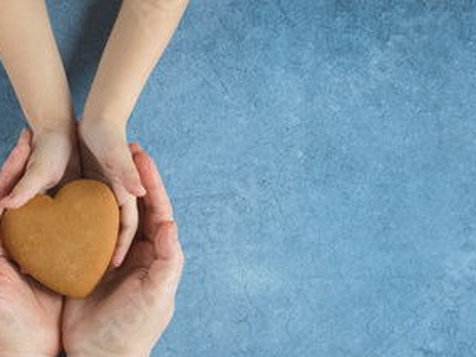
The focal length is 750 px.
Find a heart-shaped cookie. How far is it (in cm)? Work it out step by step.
Position in the image: (64, 237)
Opposite edges: (17, 262), (118, 206)
Size in pixels = √((118 − 17)² + (262 − 206)²) = 115 px
Physical size ≈ 7.8 cm
Distance from the camera = focal length × physical size / size in pixels = 750 × 7.8 / 115 = 50.9 cm
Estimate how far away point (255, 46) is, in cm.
60.7
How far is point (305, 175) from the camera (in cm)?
60.7
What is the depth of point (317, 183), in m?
0.607
